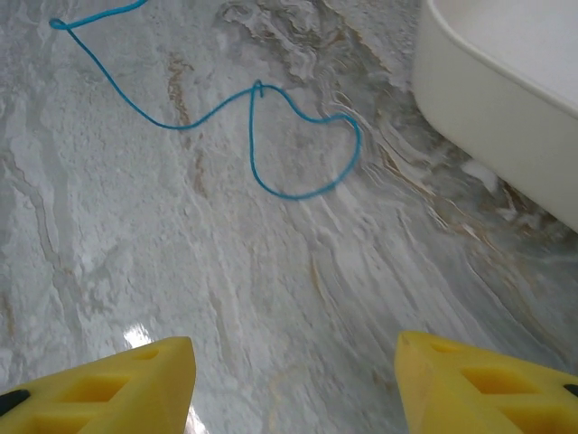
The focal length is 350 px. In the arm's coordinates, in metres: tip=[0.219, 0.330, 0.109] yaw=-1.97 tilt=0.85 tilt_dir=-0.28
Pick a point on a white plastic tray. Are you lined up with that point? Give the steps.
White plastic tray: pixel (497, 65)
Going straight down, the gripper lands at: (319, 358)
Gap right in the picture: about 0.078 m
Gap up in the picture: about 0.099 m
Picture right, in the arm's axes = (cos(yaw), sin(yaw)) = (cos(-1.97), sin(-1.97)) = (-0.389, -0.921)
Picture up, in the arm's axes = (-sin(yaw), cos(yaw)) = (0.921, -0.389)
Move = gap right * picture right + gap up * picture up = 0.078 * (-0.389, -0.921) + 0.099 * (0.921, -0.389) = (0.061, -0.110) m
Target = tip + move = (0.219, 0.330) + (0.061, -0.110) = (0.280, 0.220) m
Length of the move = sqrt(0.061^2 + (-0.110)^2) = 0.126 m
Lined up (within 0.02 m)? 0.126 >= 0.02, so no
